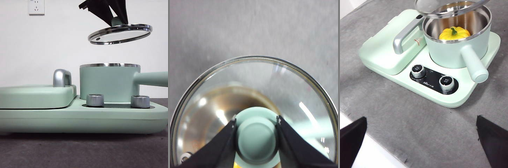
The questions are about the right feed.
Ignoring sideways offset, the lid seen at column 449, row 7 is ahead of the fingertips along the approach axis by 0.340 metres.
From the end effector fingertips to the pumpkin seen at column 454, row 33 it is 0.316 metres.
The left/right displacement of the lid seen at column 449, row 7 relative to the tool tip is 0.072 metres right.
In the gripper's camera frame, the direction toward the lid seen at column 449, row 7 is up.
